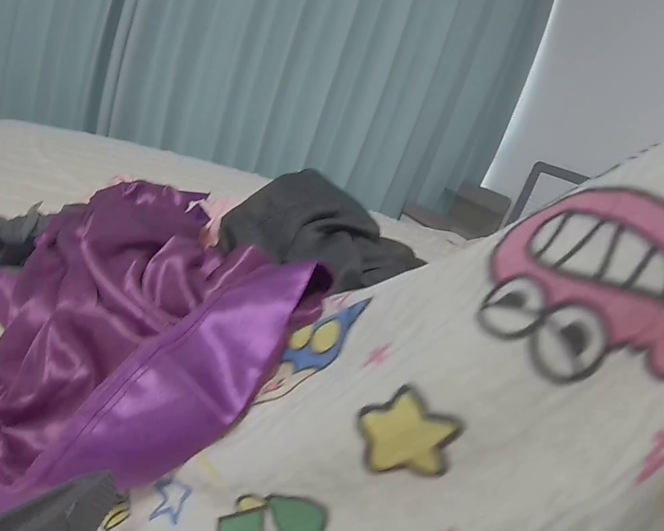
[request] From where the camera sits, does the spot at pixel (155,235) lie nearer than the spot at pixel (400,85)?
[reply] yes
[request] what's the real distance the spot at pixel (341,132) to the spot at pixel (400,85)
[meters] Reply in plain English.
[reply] approx 0.34 m
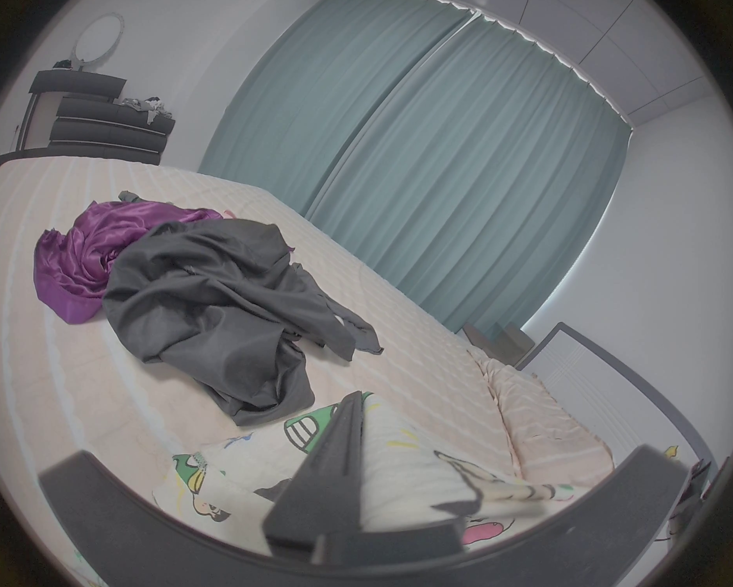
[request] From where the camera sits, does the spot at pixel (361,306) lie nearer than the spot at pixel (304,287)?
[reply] no
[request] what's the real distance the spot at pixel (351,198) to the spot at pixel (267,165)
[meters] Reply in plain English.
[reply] approx 0.85 m
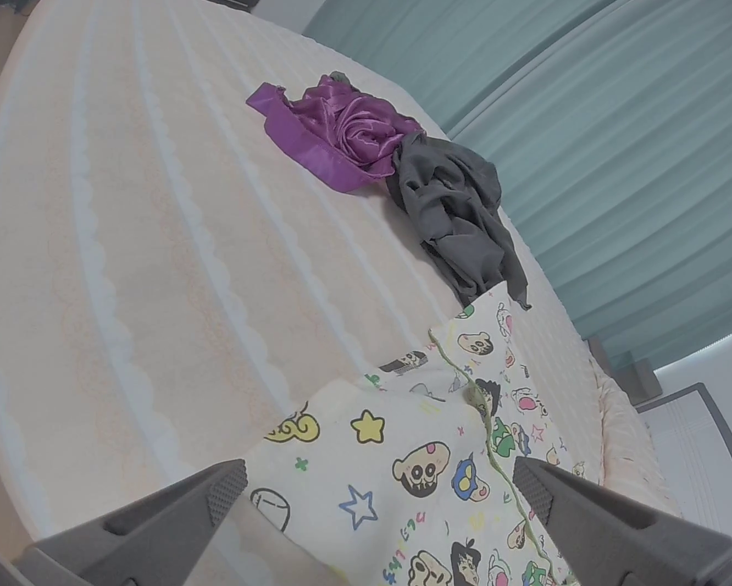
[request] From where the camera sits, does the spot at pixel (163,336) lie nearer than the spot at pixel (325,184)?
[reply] yes
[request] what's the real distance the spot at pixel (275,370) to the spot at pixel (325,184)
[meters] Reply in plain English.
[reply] approx 0.24 m
